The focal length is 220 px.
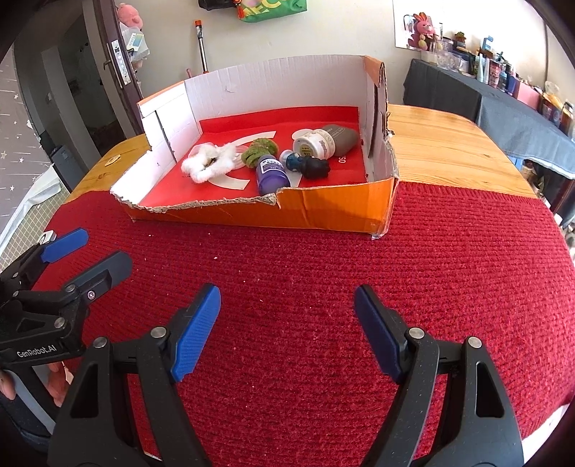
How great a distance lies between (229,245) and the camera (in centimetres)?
17.9

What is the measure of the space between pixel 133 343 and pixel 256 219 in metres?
0.127

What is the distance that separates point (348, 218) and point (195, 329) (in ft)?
0.383

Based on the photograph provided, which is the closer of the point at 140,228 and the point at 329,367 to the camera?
the point at 329,367

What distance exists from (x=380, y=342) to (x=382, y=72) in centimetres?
18.0

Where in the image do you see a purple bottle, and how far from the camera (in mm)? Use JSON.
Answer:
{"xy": [271, 174], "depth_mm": 179}

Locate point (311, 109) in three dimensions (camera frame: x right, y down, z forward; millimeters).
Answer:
(36, -172, 285)

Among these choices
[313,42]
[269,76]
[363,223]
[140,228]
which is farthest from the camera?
[313,42]

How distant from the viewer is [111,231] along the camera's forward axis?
0.729 feet

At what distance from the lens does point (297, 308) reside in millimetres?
137

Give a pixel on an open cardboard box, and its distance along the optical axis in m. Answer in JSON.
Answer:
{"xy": [323, 212], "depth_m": 0.145}

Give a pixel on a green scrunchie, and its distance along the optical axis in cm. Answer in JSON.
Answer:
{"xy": [258, 148], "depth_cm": 22.4}

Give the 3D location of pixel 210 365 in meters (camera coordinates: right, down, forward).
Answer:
(-0.048, 0.088, 0.117)

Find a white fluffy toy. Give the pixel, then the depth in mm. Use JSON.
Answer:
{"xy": [208, 163], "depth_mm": 242}

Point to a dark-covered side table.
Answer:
(502,96)

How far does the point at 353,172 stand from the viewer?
0.684ft

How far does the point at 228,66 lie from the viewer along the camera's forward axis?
3.322 ft

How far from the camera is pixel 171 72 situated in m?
1.023

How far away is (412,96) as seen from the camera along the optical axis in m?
0.885

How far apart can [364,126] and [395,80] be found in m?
1.083

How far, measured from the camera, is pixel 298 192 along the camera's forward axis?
0.414 feet

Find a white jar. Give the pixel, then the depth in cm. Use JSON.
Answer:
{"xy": [312, 143], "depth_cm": 20.2}
